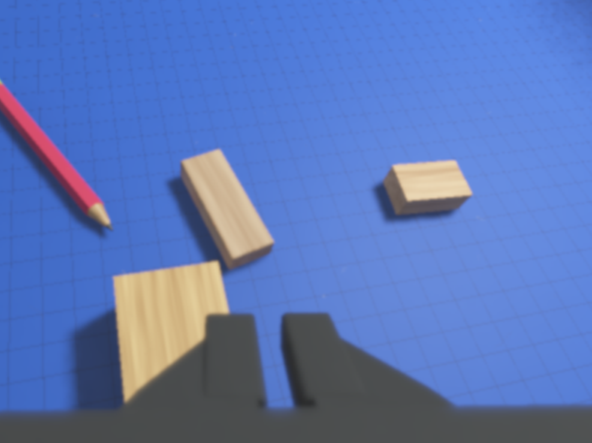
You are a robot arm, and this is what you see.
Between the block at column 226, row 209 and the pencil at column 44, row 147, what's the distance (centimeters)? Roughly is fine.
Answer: 9cm.
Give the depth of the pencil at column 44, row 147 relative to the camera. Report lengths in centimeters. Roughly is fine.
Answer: 20cm.
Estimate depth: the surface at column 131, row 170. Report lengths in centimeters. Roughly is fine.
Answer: 22cm.
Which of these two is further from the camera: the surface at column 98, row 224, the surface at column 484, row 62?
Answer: The surface at column 484, row 62.
